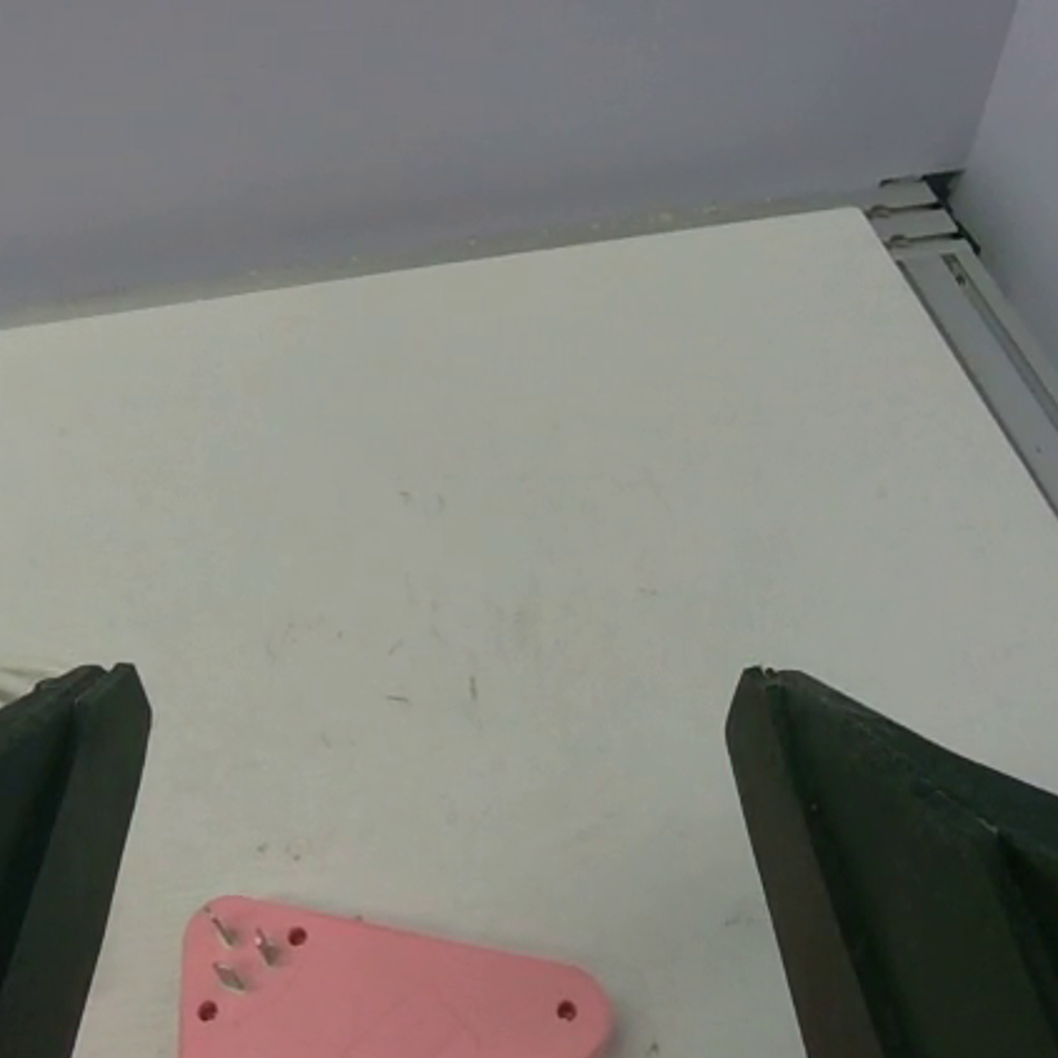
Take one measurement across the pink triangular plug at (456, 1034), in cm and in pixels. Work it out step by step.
True size ≈ 12.9 cm
Edges: (180, 1025), (610, 1039)
Size in the image = √((610 − 180)² + (1039 − 1025)²) = 430 px
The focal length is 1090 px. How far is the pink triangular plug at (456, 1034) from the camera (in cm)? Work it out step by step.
Depth = focal length × true size ÷ size in the image = 1090 × 12.9 ÷ 430 = 32.7 cm
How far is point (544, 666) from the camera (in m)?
0.436
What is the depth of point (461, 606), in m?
0.459
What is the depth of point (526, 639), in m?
0.447
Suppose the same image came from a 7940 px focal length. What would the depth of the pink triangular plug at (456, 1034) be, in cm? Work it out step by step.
Depth = focal length × true size ÷ size in the image = 7940 × 12.9 ÷ 430 = 238.2 cm
